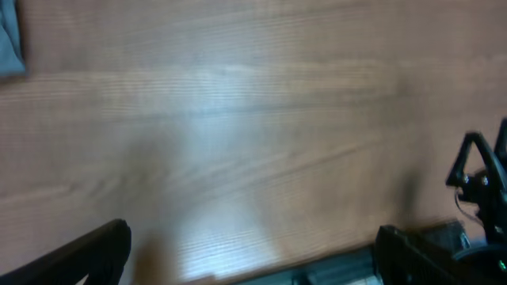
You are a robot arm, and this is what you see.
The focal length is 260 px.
**Question:** Which way, and how far, should the hand shift sideways to be centered on the garment at pixel (14, 58)? Give it in centimeters.
**Answer:** 28.5 cm left

**Question:** What's the distance from my viewpoint to the garment at pixel (14, 58)? Give it in centimeters.
**Answer:** ~30.4 cm

**Question:** Vertical misalignment, gripper frame, to the garment at pixel (14, 58): how much and which way? Give it in centimeters.
**Answer:** 2.8 cm up

